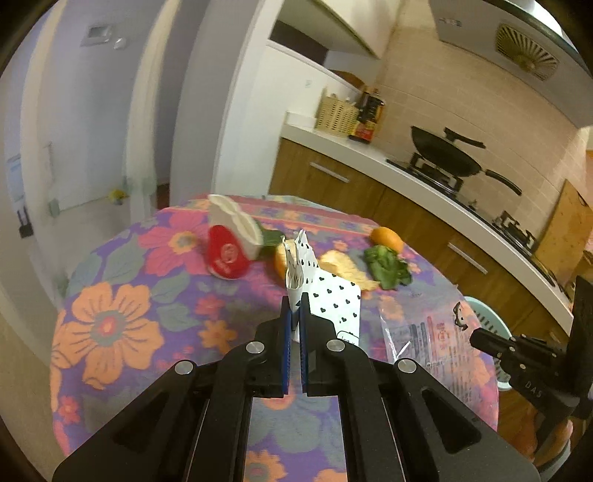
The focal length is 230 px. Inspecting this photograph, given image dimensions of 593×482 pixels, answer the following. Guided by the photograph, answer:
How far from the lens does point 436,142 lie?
587mm

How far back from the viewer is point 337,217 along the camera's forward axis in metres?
0.440

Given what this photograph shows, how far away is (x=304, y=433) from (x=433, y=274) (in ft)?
1.161

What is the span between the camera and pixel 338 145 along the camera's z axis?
2.015 feet

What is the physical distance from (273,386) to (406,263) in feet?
1.017

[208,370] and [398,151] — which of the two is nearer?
[208,370]

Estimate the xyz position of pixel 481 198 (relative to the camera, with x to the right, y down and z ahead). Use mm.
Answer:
(885, -227, 810)

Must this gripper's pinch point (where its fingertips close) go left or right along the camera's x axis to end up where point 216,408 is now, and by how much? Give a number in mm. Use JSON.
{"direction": "left", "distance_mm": 22}

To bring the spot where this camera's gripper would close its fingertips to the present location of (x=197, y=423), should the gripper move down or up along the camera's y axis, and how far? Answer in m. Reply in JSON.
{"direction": "down", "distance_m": 0.023}

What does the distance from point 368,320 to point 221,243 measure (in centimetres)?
18.8

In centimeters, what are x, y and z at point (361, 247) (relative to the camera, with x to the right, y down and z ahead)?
(10.9, 0.3, 37.6)

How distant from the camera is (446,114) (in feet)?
2.564

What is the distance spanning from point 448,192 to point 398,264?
56.3cm

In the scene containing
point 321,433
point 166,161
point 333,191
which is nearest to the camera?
point 321,433

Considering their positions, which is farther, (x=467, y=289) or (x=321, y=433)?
(x=467, y=289)

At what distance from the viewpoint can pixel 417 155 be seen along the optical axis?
0.747 metres

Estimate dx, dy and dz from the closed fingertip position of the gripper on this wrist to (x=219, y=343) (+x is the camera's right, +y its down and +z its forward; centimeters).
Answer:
(-6.8, 5.3, 5.1)

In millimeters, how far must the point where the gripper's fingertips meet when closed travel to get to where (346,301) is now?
41

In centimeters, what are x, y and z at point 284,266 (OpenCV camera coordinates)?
(-1.3, 2.3, 24.5)

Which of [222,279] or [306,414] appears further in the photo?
[222,279]

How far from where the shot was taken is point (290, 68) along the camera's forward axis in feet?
1.818

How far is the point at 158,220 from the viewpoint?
0.292 metres

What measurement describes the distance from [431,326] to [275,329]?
0.887ft

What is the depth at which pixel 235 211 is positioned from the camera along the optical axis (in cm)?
22.7

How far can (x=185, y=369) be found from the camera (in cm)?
6.3

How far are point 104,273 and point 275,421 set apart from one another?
235 mm

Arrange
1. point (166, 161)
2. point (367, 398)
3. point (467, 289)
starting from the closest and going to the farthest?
point (367, 398) → point (467, 289) → point (166, 161)
